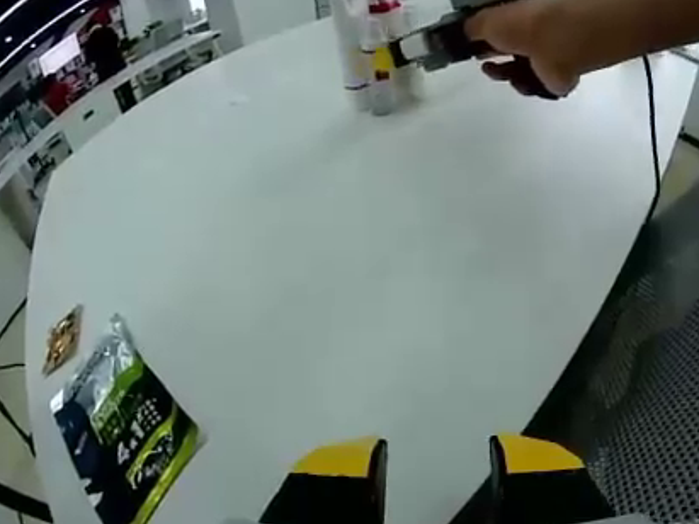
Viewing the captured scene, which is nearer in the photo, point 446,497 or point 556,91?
point 446,497

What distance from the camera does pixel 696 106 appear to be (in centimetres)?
118.0

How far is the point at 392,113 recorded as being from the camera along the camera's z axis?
1.297 feet

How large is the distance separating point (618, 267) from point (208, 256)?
0.316 meters

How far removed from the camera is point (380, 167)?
1.046ft

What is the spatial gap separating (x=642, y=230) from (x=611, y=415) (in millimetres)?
165

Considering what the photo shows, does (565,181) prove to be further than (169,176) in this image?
No

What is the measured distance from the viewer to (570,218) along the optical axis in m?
0.233

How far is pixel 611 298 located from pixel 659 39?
0.622 ft

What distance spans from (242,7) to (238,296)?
111.46 inches

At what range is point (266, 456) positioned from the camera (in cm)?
17.1

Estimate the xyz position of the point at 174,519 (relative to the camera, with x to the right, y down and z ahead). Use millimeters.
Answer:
(-114, 143, 152)

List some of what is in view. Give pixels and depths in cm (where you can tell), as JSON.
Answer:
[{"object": "green sachet", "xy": [123, 431]}, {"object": "white table", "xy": [385, 269], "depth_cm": 23.8}]

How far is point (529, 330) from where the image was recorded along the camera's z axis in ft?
0.602

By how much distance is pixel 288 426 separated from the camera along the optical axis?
7.10 inches

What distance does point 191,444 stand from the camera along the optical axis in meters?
0.182

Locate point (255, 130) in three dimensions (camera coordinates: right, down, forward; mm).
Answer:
(-130, -170, 442)

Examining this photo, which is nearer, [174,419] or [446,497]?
[446,497]
